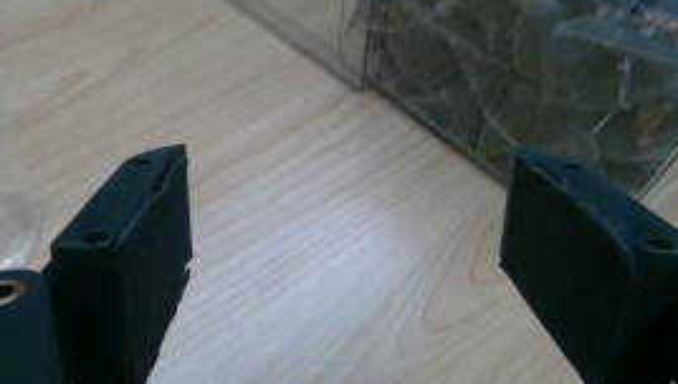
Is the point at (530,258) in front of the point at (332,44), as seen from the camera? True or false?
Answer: true
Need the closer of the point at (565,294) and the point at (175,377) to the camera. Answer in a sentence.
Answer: Pretty sure it's the point at (565,294).
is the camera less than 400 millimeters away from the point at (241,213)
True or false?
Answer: true
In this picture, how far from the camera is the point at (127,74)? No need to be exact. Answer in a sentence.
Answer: That's 291 millimeters.
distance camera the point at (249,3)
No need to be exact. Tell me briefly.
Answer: Maybe 328 millimeters.
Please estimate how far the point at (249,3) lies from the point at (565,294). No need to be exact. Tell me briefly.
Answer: Just about 290 millimeters.
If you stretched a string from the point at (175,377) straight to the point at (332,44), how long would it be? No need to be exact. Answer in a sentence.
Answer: That's roughly 181 millimeters.
